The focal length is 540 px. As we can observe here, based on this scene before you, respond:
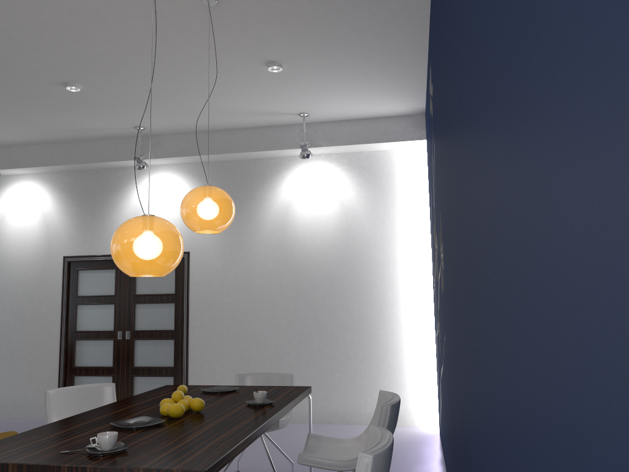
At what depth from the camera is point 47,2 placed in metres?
3.81

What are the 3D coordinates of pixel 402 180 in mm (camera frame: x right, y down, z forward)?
(1046, -660, 6465)

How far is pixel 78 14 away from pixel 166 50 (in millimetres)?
754

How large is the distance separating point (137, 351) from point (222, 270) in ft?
4.92

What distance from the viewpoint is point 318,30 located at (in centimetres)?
427

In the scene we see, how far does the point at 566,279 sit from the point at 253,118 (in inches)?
229

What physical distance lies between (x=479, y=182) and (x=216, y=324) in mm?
5542

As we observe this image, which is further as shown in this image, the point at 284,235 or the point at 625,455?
the point at 284,235

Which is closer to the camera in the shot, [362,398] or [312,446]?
[312,446]

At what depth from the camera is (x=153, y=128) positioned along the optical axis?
258 inches

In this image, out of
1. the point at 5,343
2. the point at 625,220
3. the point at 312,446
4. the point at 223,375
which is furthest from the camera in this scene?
the point at 5,343

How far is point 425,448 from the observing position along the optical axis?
16.9 feet

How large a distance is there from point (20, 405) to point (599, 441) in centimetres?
787

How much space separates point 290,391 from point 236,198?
3532mm

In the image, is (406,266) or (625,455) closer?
(625,455)

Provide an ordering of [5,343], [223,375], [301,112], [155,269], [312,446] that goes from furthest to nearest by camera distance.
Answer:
[5,343] → [223,375] → [301,112] → [312,446] → [155,269]

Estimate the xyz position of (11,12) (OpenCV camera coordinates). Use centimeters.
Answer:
(-219, -161, 393)

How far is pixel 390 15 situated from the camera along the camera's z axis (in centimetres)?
406

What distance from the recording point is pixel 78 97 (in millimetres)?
5532

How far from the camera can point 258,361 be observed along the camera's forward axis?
6.52 meters

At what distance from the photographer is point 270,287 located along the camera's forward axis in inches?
260

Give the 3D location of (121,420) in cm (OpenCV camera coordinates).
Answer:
(-99, 95, 281)

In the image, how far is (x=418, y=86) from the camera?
17.8ft
